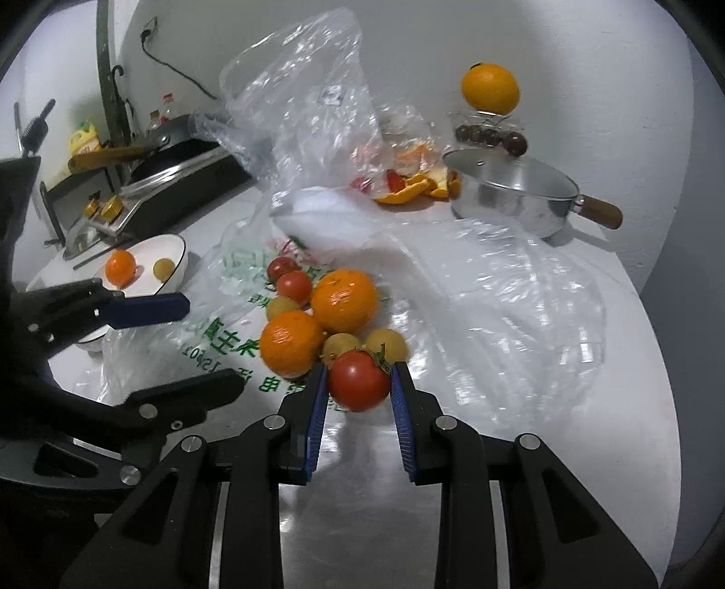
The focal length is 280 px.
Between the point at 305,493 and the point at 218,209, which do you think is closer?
the point at 305,493

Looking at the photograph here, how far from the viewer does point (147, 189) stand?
0.313m

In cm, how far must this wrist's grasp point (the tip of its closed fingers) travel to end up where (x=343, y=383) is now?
2.0

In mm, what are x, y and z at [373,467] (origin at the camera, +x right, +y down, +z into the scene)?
(8, 87, 122)

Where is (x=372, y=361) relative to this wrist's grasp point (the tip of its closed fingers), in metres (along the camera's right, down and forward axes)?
(0.005, -0.009, -0.014)

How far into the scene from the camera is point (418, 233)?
14.1 cm

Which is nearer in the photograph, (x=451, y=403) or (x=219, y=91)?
(x=451, y=403)

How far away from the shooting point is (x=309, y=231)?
189mm

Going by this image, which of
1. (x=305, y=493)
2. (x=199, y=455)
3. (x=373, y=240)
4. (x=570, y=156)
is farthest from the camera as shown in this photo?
(x=570, y=156)

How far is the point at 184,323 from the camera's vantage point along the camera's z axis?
0.207m

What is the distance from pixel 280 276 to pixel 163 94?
97.2cm

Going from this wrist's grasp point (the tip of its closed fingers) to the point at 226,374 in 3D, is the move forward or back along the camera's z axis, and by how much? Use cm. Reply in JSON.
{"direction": "back", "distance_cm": 2.2}

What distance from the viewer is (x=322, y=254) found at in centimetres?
19.6

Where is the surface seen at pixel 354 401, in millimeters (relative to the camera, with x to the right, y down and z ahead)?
(-2, 44, 110)

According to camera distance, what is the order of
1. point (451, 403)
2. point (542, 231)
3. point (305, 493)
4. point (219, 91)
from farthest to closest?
point (219, 91) > point (542, 231) > point (451, 403) > point (305, 493)

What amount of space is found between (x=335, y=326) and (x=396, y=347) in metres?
0.038

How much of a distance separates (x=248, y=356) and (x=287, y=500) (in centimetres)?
10.2

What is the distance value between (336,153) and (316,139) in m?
0.032

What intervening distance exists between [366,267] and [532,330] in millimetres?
115

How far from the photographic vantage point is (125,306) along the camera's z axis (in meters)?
0.116

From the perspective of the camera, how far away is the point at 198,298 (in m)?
0.230

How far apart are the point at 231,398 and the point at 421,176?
1.053 ft

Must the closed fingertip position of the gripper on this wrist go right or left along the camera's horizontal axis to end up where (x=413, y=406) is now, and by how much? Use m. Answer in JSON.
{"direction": "right", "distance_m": 0.018}

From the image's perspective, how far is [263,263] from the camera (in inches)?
9.88

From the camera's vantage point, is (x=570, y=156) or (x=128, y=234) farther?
(x=570, y=156)

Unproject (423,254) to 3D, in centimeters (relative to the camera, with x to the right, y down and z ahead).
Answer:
(3.3, -2.1, 13.8)

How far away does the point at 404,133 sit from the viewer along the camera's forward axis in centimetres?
35.4
